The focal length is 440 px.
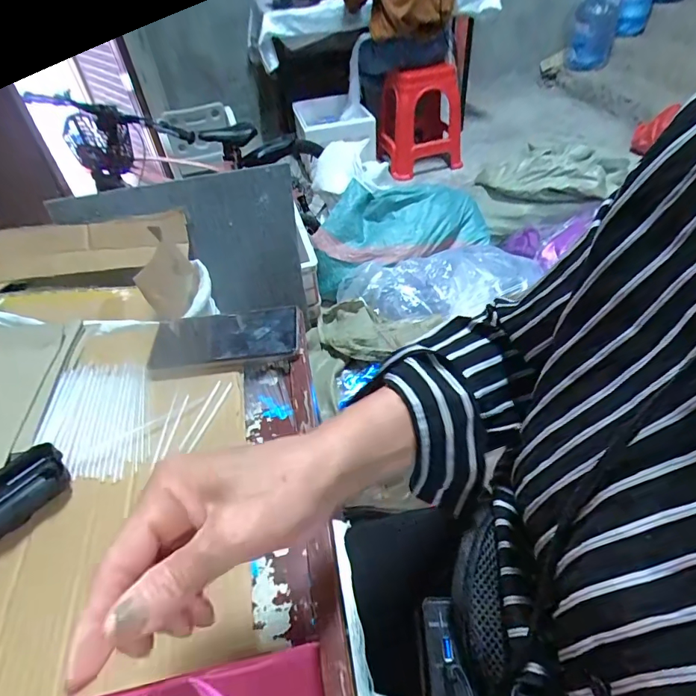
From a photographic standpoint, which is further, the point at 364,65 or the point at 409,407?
the point at 364,65

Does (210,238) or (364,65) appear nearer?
(210,238)

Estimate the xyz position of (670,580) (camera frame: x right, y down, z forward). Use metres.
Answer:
(0.131, 0.094, 0.179)

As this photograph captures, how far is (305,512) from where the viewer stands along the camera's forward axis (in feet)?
0.727

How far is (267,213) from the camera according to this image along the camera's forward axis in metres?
1.199

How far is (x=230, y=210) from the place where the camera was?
1.122m

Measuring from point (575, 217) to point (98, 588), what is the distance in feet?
5.582

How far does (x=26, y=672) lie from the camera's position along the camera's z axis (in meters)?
0.347

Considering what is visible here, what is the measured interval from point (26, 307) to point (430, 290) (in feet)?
3.217

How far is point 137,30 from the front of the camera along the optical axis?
62.05 inches

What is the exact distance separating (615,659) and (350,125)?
2557 mm

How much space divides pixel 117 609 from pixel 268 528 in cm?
7.0

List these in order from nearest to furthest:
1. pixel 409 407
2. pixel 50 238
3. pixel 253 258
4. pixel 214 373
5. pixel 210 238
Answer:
pixel 409 407, pixel 214 373, pixel 50 238, pixel 210 238, pixel 253 258

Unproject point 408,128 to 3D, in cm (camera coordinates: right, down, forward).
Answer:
(30.8, -112.3, 225.7)

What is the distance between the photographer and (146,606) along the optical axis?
193 mm

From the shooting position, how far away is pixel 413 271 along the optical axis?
1.363 m

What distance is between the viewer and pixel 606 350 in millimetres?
237

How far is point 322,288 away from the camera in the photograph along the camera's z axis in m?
1.644

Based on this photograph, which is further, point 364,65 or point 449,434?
point 364,65

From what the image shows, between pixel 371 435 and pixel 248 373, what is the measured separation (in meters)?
0.248

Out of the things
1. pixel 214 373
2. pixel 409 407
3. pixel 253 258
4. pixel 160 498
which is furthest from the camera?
pixel 253 258

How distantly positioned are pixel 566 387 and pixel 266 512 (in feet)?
0.594

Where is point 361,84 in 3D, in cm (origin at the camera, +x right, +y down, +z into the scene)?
(7.3, -139.8, 233.3)
